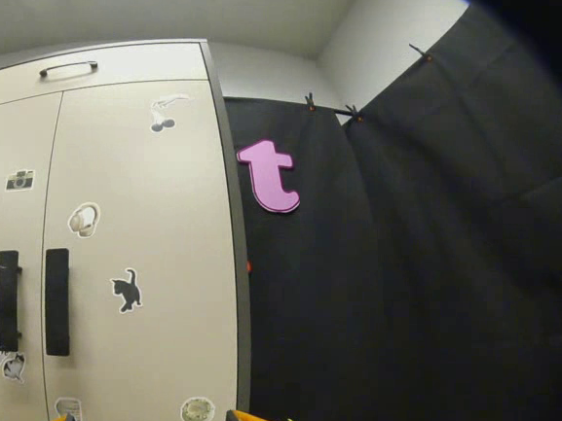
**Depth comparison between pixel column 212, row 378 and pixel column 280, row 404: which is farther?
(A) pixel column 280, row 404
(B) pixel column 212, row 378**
A

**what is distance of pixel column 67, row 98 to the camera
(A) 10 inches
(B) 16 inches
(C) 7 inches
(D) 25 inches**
B

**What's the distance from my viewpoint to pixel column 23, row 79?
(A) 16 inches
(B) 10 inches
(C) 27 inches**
A

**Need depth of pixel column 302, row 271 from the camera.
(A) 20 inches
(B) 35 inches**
B

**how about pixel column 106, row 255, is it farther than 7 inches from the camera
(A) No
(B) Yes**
B

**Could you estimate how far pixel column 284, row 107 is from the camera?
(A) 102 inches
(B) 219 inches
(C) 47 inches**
C

